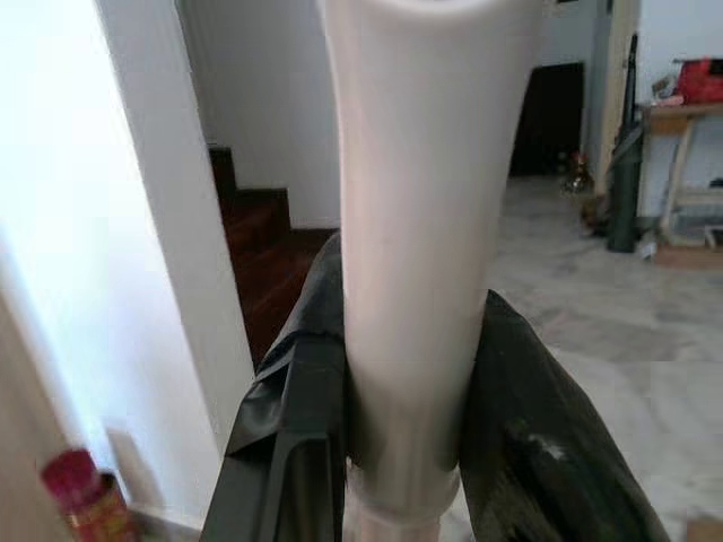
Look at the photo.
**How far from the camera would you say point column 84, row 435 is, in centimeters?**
About 96.5 centimeters from the camera.

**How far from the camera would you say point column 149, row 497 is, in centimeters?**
About 96.7 centimeters from the camera.

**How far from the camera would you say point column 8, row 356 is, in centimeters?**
About 88.8 centimeters from the camera.

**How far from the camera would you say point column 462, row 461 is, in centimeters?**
About 7.6 centimeters from the camera.

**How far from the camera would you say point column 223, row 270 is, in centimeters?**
About 80.4 centimeters from the camera.

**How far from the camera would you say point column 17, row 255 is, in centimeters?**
About 80.3 centimeters from the camera.

